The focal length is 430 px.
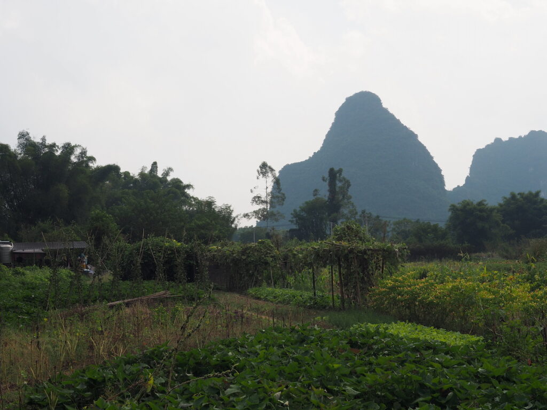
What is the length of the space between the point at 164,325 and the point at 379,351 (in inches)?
120

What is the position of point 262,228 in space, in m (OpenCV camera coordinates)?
(-1.40, 2.90, 52.12)

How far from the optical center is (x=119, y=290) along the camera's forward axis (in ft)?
29.6

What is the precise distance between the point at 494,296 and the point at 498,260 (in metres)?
14.8

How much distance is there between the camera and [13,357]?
4965 mm

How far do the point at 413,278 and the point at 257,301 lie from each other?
3.96 metres

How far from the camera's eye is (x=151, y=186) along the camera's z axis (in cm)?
4631

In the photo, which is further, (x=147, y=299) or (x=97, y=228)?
(x=97, y=228)

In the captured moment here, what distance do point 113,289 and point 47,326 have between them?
102 inches

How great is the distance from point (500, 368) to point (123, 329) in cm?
422

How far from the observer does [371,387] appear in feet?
10.1

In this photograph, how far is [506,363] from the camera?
3436 mm

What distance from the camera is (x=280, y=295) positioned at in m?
10.7

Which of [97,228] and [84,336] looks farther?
[97,228]

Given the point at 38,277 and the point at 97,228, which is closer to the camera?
the point at 38,277

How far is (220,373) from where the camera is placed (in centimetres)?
331

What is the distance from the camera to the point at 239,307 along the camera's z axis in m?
9.26

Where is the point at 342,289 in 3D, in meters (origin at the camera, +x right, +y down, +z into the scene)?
(1.46, 1.79, 9.02)

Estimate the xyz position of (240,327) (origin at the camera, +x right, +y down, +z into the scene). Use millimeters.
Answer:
(-468, 1746, 6090)

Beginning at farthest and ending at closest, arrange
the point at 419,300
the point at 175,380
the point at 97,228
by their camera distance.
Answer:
the point at 97,228 → the point at 419,300 → the point at 175,380

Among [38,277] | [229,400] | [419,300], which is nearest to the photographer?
[229,400]

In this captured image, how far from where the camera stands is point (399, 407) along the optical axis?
9.77 ft

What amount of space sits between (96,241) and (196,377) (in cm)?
2433
